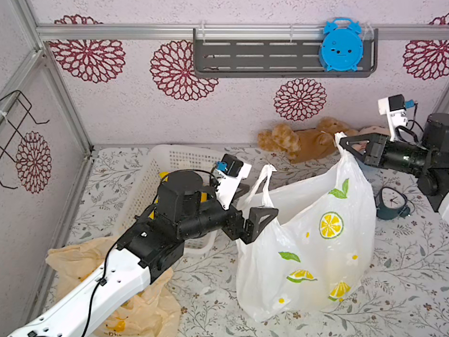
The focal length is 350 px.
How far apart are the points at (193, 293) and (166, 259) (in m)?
0.409
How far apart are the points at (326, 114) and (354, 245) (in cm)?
54.0
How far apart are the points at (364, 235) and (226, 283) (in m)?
0.368
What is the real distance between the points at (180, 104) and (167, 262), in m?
0.719
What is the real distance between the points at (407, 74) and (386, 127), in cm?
19.2
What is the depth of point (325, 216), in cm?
79.9
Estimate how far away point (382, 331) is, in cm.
84.8
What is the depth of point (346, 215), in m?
0.794
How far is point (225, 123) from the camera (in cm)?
121.9
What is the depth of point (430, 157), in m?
0.611
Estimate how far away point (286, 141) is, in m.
1.074
